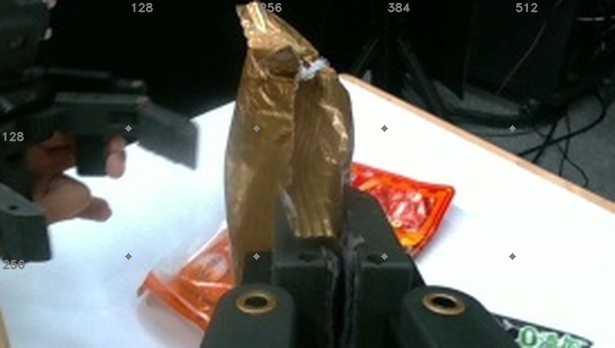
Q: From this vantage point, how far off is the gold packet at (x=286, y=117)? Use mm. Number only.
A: 96
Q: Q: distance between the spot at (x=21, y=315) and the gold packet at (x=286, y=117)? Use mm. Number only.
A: 417
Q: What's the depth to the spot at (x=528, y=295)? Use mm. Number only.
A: 391
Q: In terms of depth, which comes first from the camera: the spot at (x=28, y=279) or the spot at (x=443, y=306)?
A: spot at (x=443, y=306)
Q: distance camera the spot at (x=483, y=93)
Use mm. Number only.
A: 1775
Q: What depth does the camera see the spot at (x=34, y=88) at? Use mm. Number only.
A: 248
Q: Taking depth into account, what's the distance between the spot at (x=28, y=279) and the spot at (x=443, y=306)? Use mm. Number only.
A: 469
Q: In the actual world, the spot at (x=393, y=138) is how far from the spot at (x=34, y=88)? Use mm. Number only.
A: 414
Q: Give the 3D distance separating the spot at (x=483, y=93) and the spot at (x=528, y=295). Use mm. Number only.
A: 1500
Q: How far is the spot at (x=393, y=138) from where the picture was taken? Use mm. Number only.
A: 583
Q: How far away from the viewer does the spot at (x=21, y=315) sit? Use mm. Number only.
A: 404
